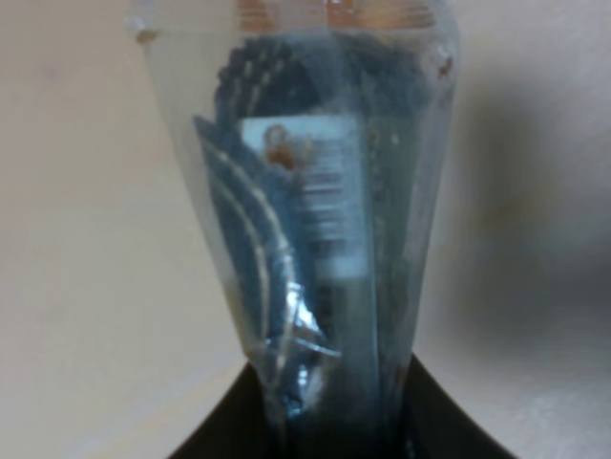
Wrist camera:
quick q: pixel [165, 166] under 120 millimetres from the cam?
No.

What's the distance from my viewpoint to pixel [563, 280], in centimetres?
25.2 centimetres.

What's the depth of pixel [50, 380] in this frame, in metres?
0.246 metres.

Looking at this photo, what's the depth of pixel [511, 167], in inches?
10.0 inches.

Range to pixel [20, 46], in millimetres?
261 millimetres.

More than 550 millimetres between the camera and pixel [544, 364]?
No.

